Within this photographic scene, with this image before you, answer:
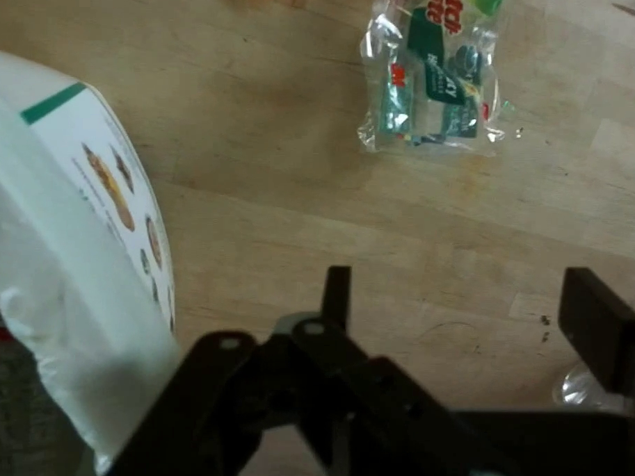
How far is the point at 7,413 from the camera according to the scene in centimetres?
25.7

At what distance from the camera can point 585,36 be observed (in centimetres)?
31.7

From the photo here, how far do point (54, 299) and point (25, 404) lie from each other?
18.0 centimetres

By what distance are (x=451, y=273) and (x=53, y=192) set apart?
301mm

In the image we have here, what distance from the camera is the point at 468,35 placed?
292 millimetres

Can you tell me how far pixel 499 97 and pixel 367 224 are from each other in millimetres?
119

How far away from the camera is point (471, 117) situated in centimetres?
28.2

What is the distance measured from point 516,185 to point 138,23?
0.257 meters

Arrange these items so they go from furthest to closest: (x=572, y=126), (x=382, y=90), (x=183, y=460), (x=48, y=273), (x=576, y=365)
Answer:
(x=576, y=365) > (x=572, y=126) > (x=382, y=90) > (x=48, y=273) > (x=183, y=460)

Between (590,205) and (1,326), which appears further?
(590,205)

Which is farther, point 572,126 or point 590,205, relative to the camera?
point 590,205

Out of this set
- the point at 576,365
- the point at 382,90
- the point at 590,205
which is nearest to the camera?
the point at 382,90

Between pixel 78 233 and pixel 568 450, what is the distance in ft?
0.351

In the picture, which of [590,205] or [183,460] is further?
[590,205]

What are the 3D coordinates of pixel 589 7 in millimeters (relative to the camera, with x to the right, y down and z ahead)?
(172, -146, 310)

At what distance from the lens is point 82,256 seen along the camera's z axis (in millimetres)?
116

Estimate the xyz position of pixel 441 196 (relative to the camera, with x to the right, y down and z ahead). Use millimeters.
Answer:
(86, -29, 345)

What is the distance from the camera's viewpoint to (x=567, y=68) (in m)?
0.323

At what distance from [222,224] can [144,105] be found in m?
0.083

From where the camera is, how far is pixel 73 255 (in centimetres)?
11.4

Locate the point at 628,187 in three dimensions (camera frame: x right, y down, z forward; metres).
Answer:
(0.233, -0.038, 0.365)

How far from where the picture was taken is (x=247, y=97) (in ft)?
0.988

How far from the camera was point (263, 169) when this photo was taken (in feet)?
1.048
